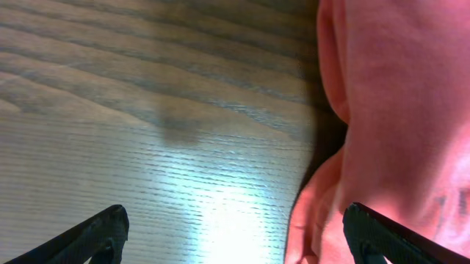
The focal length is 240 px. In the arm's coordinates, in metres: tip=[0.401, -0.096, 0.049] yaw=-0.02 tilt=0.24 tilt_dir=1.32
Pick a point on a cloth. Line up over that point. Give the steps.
Cloth: at (393, 43)
Going straight down, the gripper lands at: (230, 165)
Offset right in the image ~ 0.089 m
Offset up in the image ~ 0.075 m
Image right, in the arm's axes = (cos(yaw), sin(yaw)) = (cos(-0.02), sin(-0.02)) = (1.000, -0.020)
Image up, in the arm's axes = (-sin(yaw), cos(yaw)) = (0.020, 1.000)
Move = offset right * image right + offset up * image up = 0.089 * (1.000, -0.020) + 0.075 * (0.020, 1.000) = (0.090, 0.073) m
New position = tip + move = (0.401, -0.096) + (0.090, 0.073) = (0.491, -0.023) m
Length of the move = sqrt(0.090**2 + 0.073**2) = 0.116 m
Lined up to begin with (within 0.02 m)? 0.116 >= 0.02, so no
